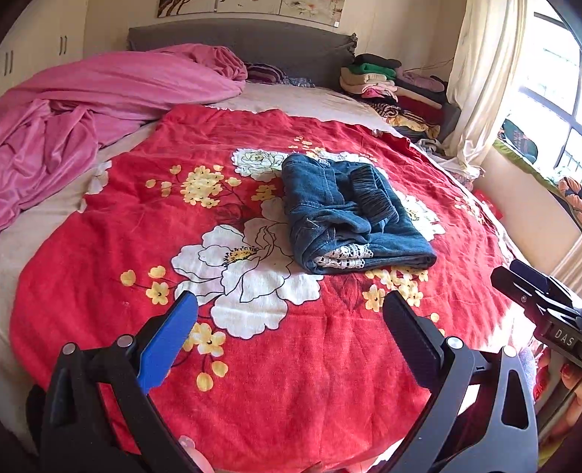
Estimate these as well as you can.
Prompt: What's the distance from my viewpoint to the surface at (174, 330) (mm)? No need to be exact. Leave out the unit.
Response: 84

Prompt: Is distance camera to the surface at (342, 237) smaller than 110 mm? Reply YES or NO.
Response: NO

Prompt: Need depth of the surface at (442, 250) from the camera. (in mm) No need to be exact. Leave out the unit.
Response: 289

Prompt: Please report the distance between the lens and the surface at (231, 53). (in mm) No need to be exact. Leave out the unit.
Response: 1010

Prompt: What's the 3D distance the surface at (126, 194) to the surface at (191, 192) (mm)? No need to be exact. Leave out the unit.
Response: 107

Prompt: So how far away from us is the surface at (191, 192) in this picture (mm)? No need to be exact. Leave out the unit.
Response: 296

